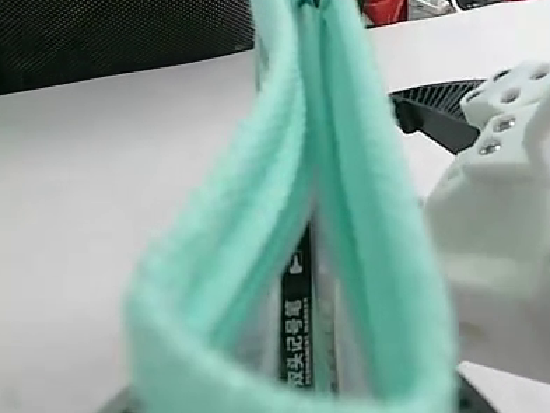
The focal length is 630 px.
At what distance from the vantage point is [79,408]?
10.47 inches

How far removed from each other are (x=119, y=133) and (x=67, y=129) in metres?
0.036

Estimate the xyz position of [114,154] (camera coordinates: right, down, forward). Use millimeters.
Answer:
(-97, -31, 389)

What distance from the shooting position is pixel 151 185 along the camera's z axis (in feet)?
1.197

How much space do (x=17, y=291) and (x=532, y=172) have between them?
25.9 centimetres

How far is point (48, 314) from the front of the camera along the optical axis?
0.305m

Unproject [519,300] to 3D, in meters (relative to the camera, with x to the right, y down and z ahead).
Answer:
(0.056, 0.021, 0.142)

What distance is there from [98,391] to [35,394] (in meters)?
0.027

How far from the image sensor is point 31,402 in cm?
27.1

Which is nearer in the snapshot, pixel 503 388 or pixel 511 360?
pixel 511 360

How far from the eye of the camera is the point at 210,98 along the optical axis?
0.423 m

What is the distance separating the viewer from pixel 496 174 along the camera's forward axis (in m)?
0.149

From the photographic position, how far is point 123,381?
0.890ft

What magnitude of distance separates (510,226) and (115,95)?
34.2cm

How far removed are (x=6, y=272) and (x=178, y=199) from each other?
0.093 metres

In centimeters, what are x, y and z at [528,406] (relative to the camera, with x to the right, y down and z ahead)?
(10.6, 8.3, 26.1)

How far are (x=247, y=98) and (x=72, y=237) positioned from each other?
0.481 ft

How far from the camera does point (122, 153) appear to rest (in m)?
0.390

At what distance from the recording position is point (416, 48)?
0.441 metres

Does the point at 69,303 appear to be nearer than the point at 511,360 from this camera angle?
No
